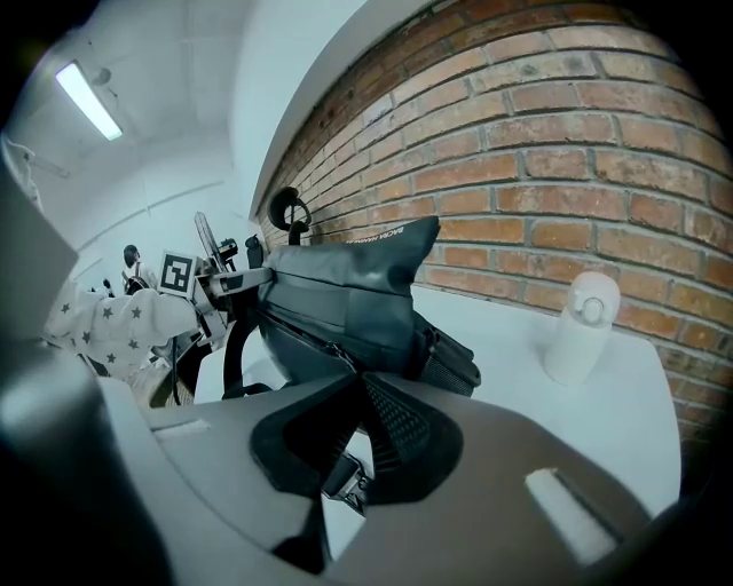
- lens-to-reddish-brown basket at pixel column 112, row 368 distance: not found
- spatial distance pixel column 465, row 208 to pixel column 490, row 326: 0.24 m
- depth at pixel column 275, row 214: 0.55 m
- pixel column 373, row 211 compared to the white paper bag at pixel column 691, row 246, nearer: not in frame
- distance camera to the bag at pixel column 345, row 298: 0.15 m
